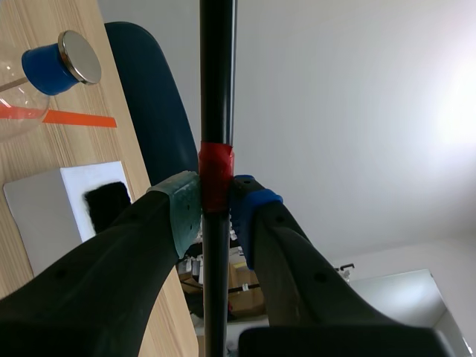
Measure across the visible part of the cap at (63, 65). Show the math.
Physical size ≈ 6.0 cm
Opposite edges: (30, 82), (93, 50)
Apparent size = √((93 - 30)² + (82 - 50)²) = 71 px
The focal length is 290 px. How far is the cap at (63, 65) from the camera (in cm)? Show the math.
Distance = focal length · physical size / apparent size = 290 · 6.0 / 71 = 24.5 cm
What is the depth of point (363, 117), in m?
1.58
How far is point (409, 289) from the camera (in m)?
2.41
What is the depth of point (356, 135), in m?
1.66
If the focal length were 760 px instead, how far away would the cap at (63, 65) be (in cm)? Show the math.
Distance = focal length · physical size / apparent size = 760 · 6.0 / 71 = 64.2 cm
